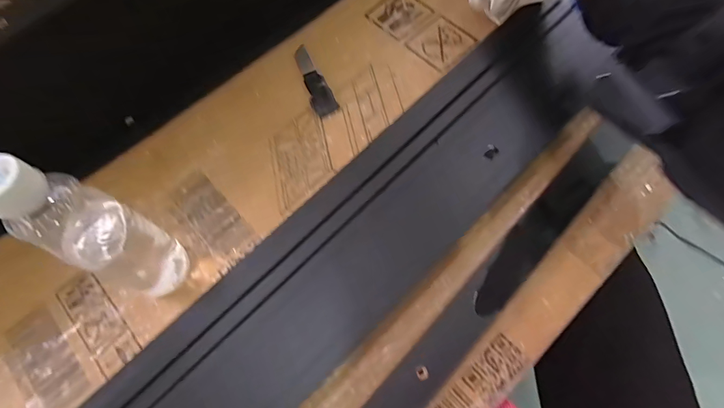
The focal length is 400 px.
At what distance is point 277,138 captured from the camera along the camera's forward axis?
0.431 metres

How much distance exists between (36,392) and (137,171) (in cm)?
21.9

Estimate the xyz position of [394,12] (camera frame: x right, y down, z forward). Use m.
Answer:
(0.040, -0.232, 0.482)

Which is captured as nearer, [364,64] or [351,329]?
[351,329]

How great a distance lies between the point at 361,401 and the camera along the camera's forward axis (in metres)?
0.327

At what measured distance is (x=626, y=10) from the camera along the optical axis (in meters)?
0.304

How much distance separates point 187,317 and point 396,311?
17.7cm

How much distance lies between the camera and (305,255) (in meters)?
0.355

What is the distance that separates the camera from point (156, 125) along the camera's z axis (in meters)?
0.446

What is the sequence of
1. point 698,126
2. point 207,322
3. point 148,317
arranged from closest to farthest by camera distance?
point 698,126
point 207,322
point 148,317

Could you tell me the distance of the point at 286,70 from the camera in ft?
1.517

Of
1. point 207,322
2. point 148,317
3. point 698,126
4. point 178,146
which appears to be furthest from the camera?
point 178,146

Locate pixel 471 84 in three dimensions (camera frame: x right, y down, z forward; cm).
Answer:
(10.7, -11.7, 38.8)

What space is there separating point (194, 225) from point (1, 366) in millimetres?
204

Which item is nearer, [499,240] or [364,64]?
[499,240]

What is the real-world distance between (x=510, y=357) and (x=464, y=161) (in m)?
0.179

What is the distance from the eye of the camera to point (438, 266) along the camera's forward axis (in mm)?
367

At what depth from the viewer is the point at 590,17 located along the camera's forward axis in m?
0.332

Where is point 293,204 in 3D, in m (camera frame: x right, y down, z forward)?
(-0.070, 0.000, 0.405)

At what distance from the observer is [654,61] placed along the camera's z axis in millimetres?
281

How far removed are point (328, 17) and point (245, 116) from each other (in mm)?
164

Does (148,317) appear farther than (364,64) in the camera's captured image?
No

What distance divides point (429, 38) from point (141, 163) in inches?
13.91
